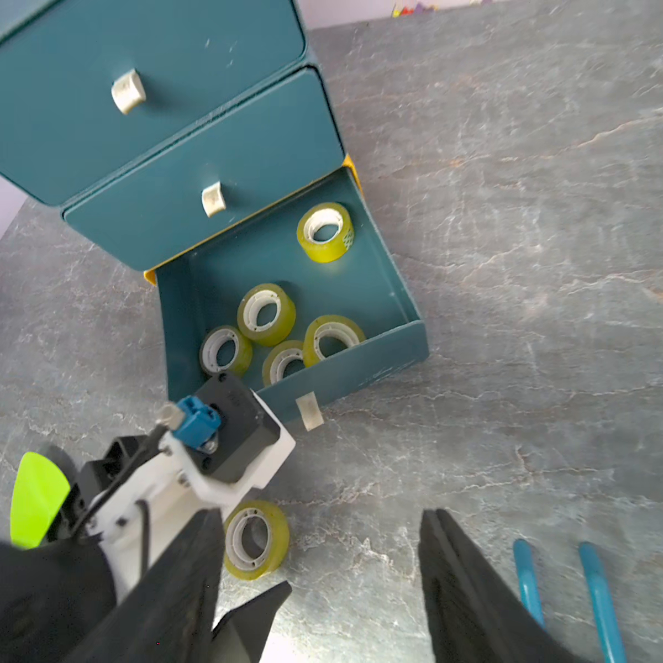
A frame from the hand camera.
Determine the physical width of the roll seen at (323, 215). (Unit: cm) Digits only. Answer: 4.7
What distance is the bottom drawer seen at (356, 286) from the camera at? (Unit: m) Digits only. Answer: 0.317
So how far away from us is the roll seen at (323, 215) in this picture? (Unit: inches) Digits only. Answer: 13.3
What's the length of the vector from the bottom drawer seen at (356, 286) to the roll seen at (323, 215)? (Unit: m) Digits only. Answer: 0.071
